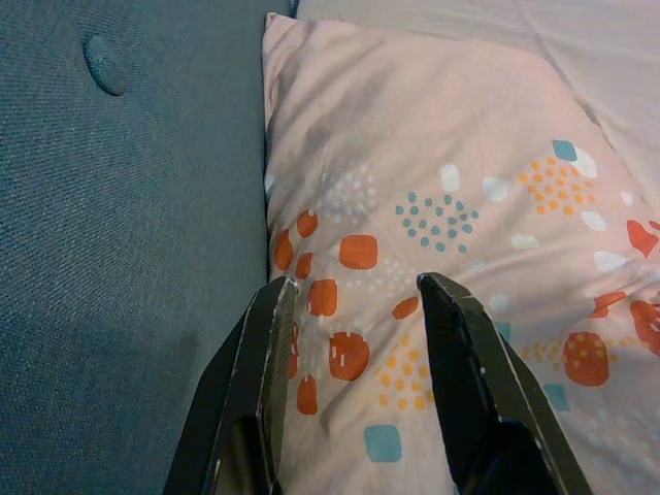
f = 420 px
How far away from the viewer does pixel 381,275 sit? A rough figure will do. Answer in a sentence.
The photo places pixel 381,275 at a depth of 321 mm.
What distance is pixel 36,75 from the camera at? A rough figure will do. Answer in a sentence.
The estimated depth of pixel 36,75 from the camera is 133 mm.
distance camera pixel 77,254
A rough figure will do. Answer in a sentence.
The camera depth at pixel 77,254 is 144 mm.
